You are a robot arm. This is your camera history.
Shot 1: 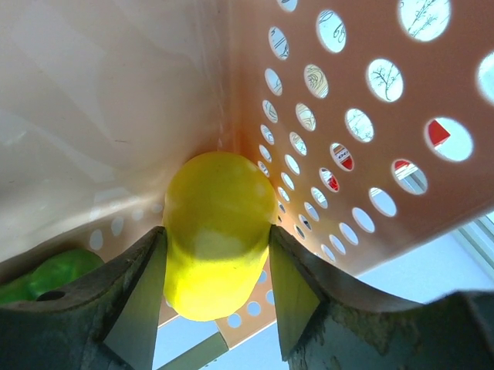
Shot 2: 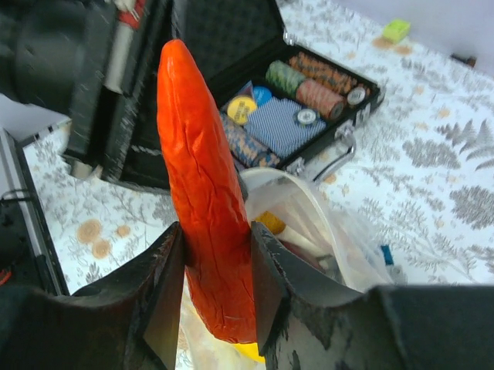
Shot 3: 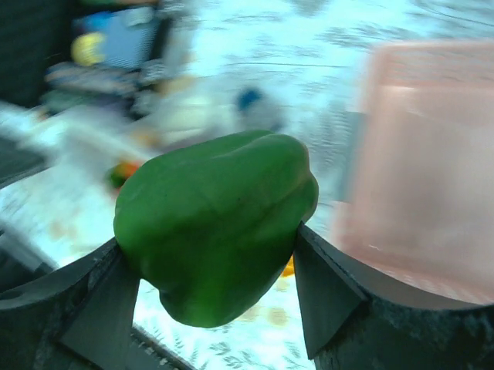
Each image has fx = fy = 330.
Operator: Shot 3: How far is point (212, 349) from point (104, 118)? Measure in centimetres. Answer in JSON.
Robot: {"result_cm": 35.0}
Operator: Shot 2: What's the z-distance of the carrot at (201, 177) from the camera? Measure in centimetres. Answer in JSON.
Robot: {"result_cm": 11.7}
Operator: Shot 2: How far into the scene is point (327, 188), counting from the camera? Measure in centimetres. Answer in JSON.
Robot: {"result_cm": 47.3}
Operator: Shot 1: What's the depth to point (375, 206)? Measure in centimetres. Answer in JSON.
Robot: {"result_cm": 9.5}
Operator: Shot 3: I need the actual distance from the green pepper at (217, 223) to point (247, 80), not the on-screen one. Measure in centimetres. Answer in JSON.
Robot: {"result_cm": 35.8}
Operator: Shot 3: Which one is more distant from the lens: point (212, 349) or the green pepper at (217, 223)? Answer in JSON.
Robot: {"result": "point (212, 349)"}
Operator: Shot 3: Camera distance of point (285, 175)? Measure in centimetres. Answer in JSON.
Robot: {"result_cm": 13.4}
